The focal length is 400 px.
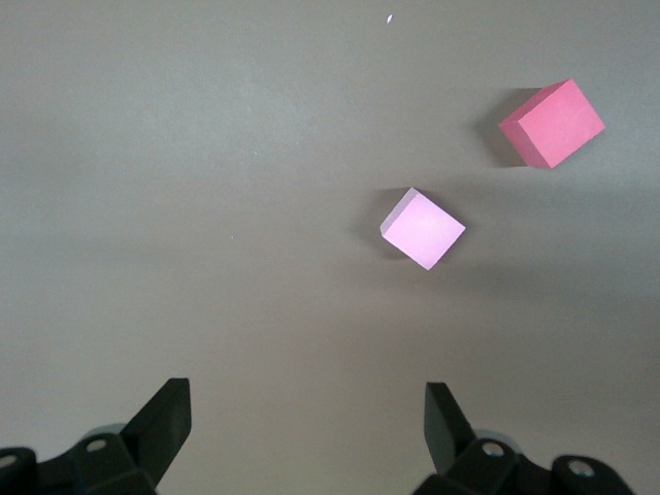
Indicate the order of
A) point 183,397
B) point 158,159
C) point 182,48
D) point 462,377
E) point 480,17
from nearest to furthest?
1. point 183,397
2. point 480,17
3. point 182,48
4. point 158,159
5. point 462,377

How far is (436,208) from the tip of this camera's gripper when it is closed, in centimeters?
29.6

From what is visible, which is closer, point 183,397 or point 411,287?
point 183,397

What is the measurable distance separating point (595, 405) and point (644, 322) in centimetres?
12.5

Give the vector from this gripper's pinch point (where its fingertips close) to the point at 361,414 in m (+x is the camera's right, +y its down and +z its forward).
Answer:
(0.049, 0.161, 0.385)

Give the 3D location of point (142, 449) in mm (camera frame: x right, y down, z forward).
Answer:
(-55, 57, 115)

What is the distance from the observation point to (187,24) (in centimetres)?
44.7

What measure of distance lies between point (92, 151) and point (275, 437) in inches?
17.90

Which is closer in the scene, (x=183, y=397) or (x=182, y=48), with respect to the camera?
(x=183, y=397)

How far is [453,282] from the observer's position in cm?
49.3

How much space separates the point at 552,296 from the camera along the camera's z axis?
1.595ft

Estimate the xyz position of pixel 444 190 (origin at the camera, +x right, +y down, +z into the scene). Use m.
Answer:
(0.131, -0.072, 0.467)

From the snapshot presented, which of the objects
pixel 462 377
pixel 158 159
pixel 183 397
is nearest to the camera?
pixel 183 397

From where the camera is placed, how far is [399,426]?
1.799 ft

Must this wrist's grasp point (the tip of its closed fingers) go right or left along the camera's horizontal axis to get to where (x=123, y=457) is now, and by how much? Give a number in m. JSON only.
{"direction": "left", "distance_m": 0.042}

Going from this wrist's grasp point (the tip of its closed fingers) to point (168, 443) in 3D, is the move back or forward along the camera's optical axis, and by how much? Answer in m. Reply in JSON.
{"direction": "back", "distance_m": 0.033}

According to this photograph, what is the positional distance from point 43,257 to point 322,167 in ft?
1.299

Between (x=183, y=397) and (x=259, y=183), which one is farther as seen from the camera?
(x=259, y=183)

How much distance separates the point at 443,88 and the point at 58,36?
17.69 inches

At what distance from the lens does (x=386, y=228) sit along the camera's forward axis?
43.4 centimetres

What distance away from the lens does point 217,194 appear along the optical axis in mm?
491

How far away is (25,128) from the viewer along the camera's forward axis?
49.2 centimetres

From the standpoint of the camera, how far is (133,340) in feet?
1.814

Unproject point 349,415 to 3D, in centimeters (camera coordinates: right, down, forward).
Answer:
(2.2, 22.5, 55.1)

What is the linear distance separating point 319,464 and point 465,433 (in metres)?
0.528

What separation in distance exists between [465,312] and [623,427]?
0.867 feet

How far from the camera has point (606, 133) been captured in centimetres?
43.8
